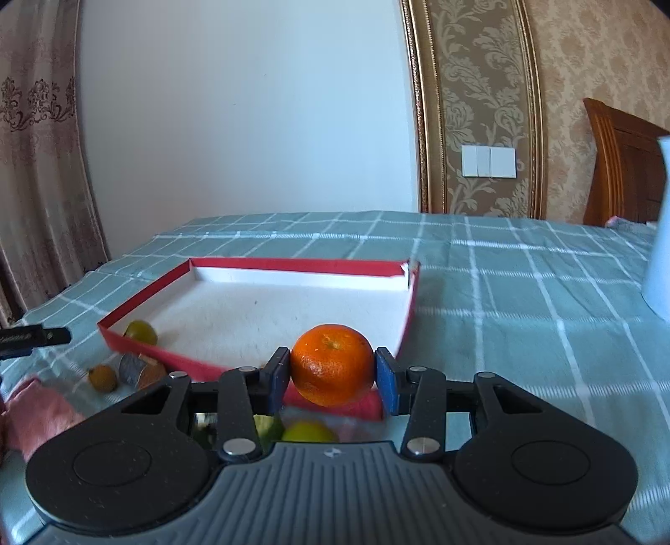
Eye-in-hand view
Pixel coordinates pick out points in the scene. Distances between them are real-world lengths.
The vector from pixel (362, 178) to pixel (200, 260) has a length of 619 mm.
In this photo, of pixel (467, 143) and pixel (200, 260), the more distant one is pixel (467, 143).
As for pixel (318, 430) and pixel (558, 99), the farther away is pixel (558, 99).
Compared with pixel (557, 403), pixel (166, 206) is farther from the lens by 810 mm.
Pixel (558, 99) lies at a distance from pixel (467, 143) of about 418 mm.
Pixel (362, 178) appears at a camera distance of 908 mm.
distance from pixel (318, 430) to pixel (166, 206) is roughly 1062 mm
